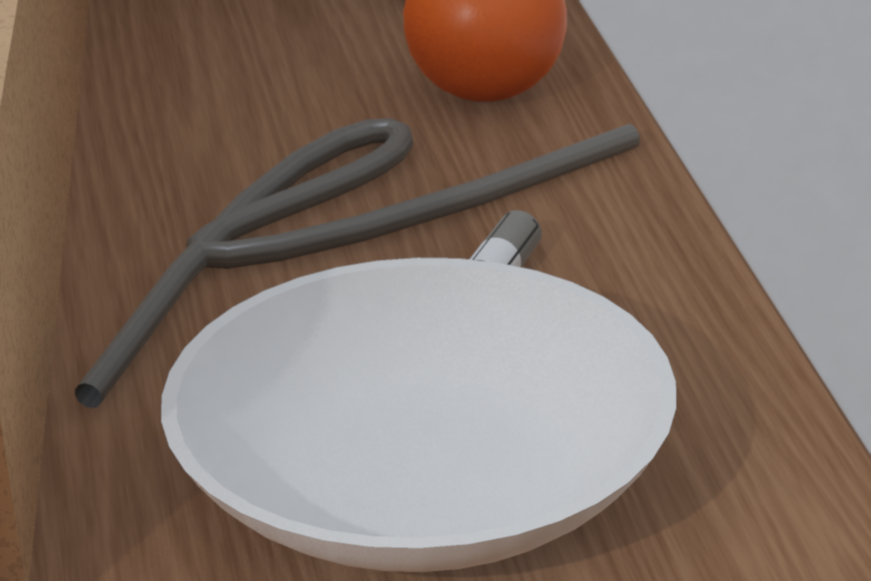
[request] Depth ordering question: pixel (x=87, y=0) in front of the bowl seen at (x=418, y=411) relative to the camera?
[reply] No.
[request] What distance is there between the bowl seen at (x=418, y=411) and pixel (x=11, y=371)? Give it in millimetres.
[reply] Approx. 88 mm.
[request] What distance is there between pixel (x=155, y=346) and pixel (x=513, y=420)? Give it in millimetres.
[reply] Approx. 87 mm.
